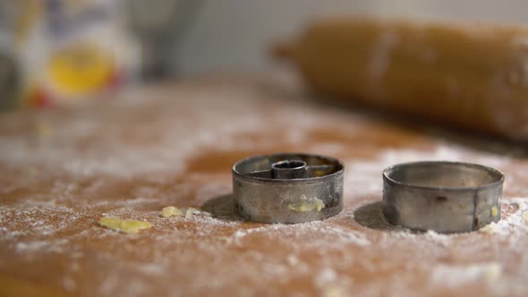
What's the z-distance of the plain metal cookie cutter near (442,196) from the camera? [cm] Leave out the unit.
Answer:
33.3
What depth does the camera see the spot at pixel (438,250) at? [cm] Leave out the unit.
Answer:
32.5
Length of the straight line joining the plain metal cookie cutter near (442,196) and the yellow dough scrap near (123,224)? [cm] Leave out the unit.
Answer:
12.9
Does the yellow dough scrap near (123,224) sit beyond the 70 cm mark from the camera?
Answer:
No.
